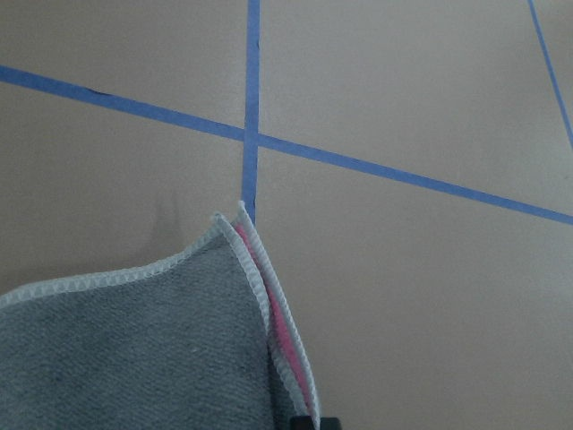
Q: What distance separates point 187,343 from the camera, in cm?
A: 19.5
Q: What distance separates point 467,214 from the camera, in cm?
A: 35.4
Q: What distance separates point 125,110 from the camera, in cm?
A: 25.1
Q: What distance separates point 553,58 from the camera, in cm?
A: 53.2
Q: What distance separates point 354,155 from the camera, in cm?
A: 32.1
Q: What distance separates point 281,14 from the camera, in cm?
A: 34.0
